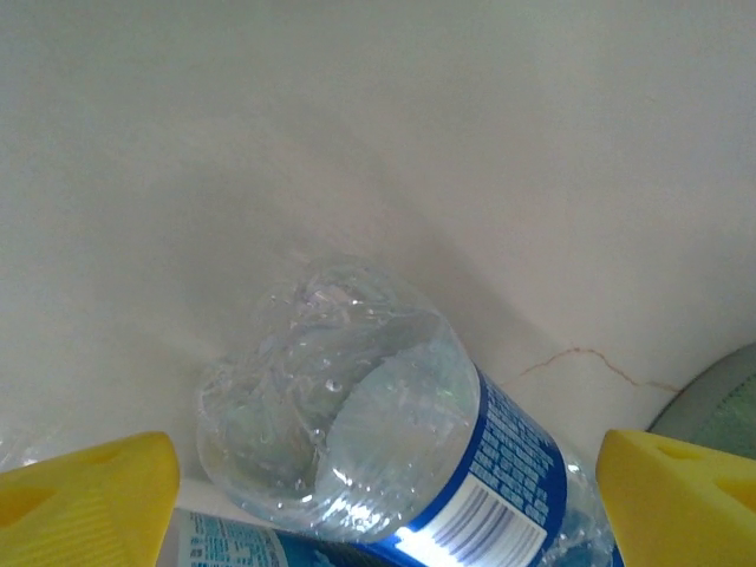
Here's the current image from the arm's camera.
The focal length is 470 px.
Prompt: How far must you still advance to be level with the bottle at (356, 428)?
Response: about 0.9cm

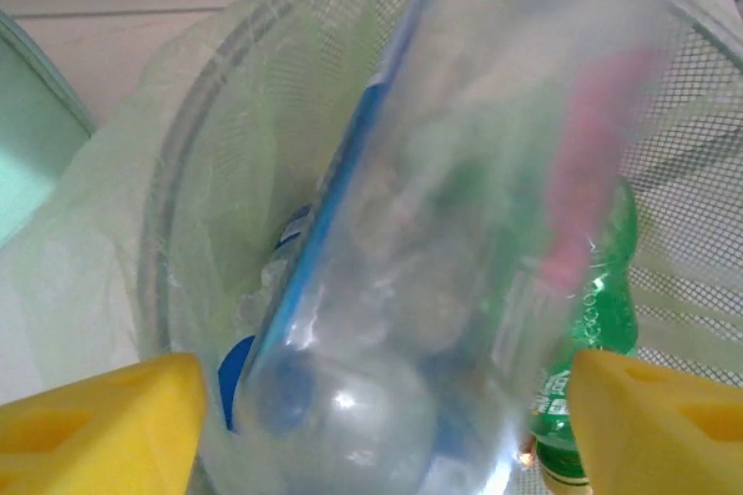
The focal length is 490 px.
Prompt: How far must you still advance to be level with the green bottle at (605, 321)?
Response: about 8.1cm

